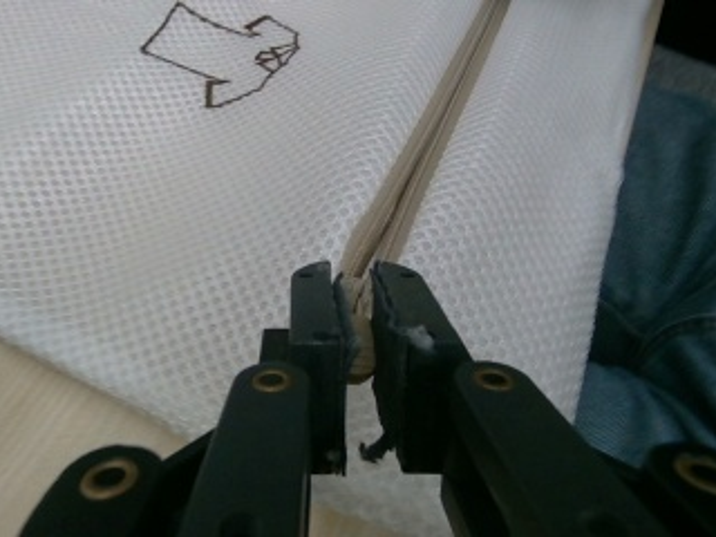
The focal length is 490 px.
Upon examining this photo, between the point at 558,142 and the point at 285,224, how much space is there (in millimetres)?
123

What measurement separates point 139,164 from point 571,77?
0.646ft

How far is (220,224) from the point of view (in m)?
0.170

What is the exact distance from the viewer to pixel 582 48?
0.247 meters

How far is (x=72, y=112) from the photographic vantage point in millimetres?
176

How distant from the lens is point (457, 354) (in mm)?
80

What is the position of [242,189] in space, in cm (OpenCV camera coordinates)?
(-4.3, -3.0, 17.9)

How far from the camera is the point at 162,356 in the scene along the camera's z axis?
5.64 inches

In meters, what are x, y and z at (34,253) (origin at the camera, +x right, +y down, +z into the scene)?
(-0.106, -0.005, 0.149)

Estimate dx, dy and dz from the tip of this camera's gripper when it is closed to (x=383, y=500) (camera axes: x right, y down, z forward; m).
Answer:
(0.007, 0.050, 0.007)

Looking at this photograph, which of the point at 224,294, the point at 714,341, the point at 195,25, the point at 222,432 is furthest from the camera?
the point at 714,341

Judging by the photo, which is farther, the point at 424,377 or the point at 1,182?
the point at 1,182

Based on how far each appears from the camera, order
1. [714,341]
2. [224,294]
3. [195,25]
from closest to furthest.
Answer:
[224,294], [195,25], [714,341]

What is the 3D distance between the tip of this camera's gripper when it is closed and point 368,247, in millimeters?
56

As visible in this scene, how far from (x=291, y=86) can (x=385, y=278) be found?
0.132 meters

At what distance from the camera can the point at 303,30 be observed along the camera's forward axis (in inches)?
8.77

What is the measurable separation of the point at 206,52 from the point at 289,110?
1.84 inches

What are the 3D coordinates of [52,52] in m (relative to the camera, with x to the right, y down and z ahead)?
(-0.126, -0.089, 0.188)

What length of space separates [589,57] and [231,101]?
174mm

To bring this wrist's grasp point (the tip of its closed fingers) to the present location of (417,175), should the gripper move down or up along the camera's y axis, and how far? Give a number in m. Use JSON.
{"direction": "up", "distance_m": 0.043}

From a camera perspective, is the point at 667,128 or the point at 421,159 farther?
the point at 667,128

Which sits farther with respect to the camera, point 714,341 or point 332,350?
point 714,341

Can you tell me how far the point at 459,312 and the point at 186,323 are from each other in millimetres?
87

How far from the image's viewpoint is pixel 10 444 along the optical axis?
0.421 feet

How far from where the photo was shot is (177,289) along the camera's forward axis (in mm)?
154

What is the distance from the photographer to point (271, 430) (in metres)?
0.061

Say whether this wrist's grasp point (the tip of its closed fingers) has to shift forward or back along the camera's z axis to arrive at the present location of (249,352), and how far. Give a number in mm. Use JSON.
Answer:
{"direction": "forward", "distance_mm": 27}
